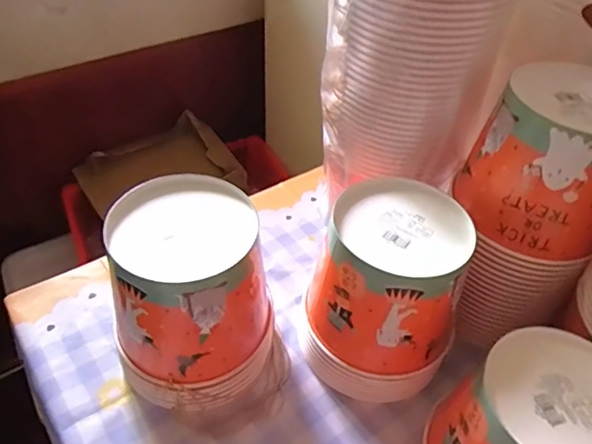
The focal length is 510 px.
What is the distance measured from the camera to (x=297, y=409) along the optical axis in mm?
533

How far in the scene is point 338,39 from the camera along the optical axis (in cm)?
52.7

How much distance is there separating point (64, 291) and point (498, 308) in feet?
1.633

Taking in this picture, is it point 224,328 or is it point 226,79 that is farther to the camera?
point 226,79

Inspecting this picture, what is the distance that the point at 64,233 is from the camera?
3.770ft

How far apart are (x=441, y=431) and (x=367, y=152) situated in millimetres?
294

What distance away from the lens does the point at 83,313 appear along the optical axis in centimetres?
60.2

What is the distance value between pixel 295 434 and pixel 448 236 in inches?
9.81

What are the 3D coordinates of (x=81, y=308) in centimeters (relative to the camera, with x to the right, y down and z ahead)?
(-25.2, 10.2, 60.4)

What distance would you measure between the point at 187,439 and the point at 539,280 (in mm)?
391

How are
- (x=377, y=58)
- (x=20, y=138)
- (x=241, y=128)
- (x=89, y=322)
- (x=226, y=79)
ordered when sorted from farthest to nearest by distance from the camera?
(x=241, y=128) → (x=226, y=79) → (x=20, y=138) → (x=89, y=322) → (x=377, y=58)

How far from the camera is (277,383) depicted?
0.547 m

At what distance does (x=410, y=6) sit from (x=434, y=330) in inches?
11.67

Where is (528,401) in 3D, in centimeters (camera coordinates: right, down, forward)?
(18.9, 14.6, 41.7)

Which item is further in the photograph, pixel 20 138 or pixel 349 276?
pixel 20 138

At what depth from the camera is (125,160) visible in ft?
3.636

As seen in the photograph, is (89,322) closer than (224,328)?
No

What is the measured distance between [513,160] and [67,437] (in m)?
0.493

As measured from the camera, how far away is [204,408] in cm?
52.1

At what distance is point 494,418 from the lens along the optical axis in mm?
404

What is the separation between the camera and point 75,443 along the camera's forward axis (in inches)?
19.21

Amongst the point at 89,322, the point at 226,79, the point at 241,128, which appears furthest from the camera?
the point at 241,128

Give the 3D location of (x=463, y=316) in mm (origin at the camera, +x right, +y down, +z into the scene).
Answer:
(181, 102, 553)
